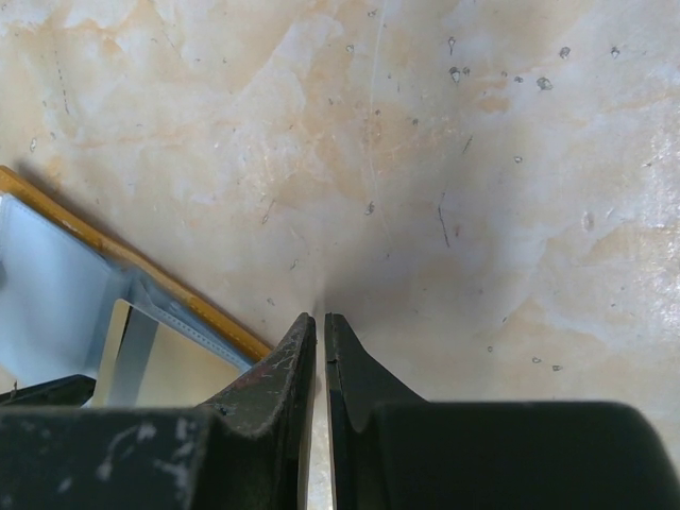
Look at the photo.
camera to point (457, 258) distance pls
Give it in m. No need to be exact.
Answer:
It's 0.13 metres away.
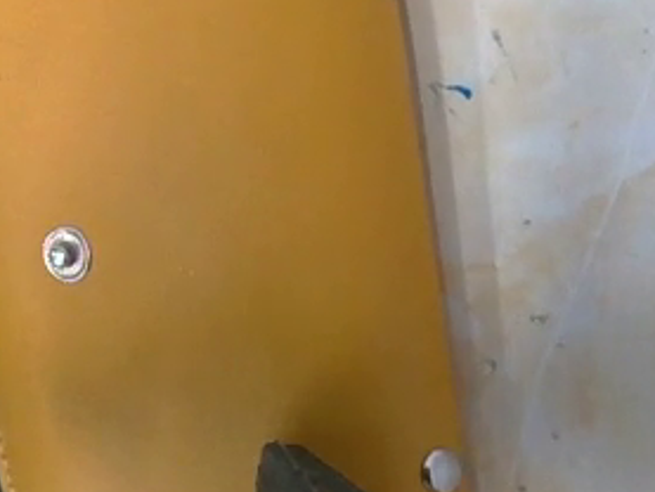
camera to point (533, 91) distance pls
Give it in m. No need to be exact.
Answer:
It's 0.15 metres away.
